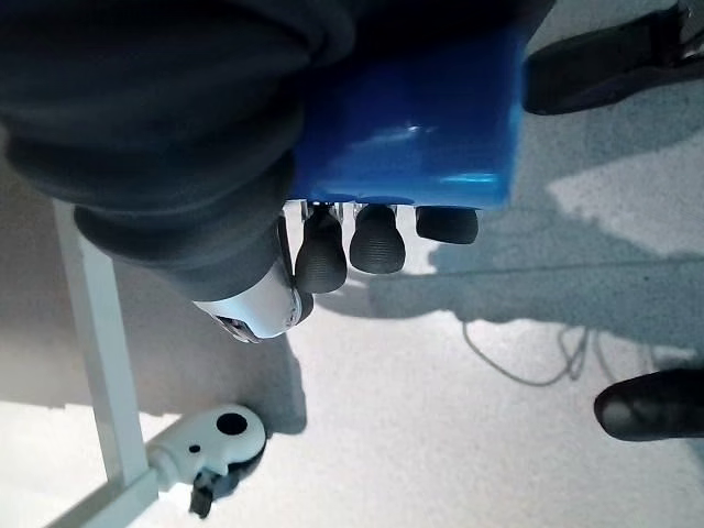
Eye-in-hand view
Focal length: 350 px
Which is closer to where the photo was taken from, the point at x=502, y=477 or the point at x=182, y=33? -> point at x=182, y=33
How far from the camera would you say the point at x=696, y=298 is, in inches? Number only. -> 15
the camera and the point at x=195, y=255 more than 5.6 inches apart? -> nope
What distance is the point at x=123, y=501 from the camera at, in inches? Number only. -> 14
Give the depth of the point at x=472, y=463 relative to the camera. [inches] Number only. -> 18
